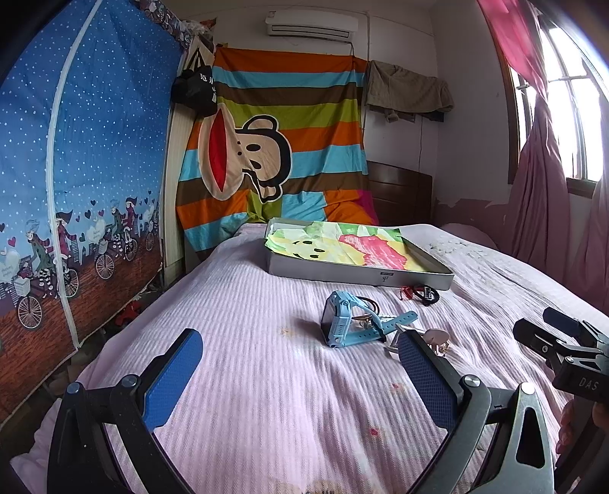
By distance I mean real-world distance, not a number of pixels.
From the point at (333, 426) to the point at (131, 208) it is 99 centimeters.
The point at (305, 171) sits 152 centimeters from the camera.
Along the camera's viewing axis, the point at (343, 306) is 21 centimeters out.
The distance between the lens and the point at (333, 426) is 14 centimeters.
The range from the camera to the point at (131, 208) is 74 centimeters.
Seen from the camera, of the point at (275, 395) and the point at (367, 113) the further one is the point at (367, 113).
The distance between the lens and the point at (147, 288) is 118 centimeters.
